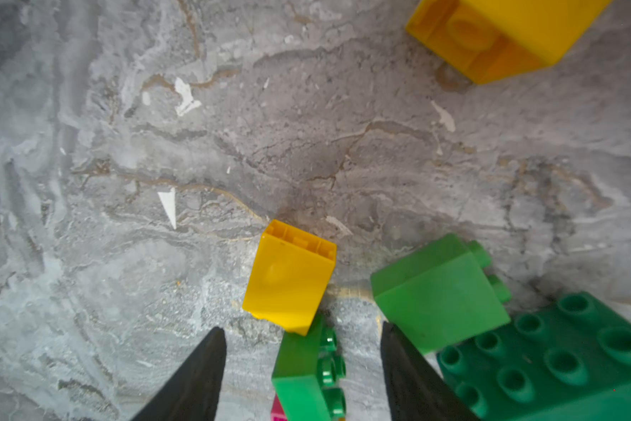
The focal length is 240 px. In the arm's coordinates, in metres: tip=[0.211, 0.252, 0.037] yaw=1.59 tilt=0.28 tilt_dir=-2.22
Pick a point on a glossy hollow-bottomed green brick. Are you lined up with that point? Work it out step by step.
Glossy hollow-bottomed green brick: pixel (310, 368)
Where the gripper would land: (301, 320)
Gap right in the image ≈ 0.006 m
Gap up in the image ≈ -0.009 m
Image right, in the arm's axes = (cos(yaw), sin(yaw)) = (cos(1.59), sin(1.59)) = (-0.019, 1.000)
Image up, in the arm's axes = (-sin(yaw), cos(yaw)) = (-1.000, -0.019)
Move = gap right × image right + gap up × image up = 0.006 × (-0.019, 1.000) + (-0.009) × (-1.000, -0.019) = (0.009, 0.006) m
Target = tip + move = (0.211, 0.252) + (0.009, 0.006) = (0.220, 0.258) m
Distance to move = √(0.009² + 0.006²) = 0.011 m
Lined up (within 0.02 m)? 0.011 < 0.02, so yes
